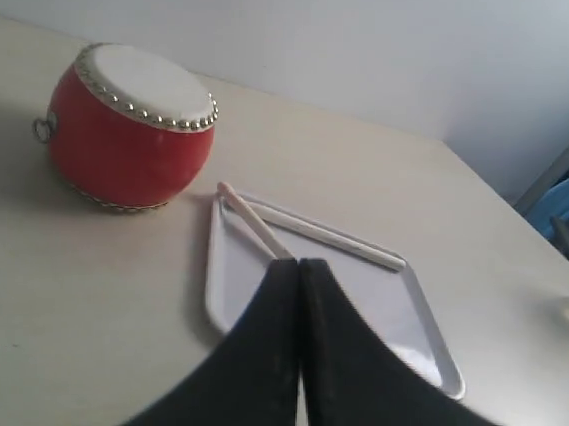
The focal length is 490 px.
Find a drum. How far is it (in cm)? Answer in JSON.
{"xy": [127, 126], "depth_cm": 37.8}
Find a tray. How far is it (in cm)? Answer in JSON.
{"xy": [387, 296], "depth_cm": 52.5}
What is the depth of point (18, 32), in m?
0.58
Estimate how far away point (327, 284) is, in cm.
10.1
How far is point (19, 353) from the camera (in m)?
0.29
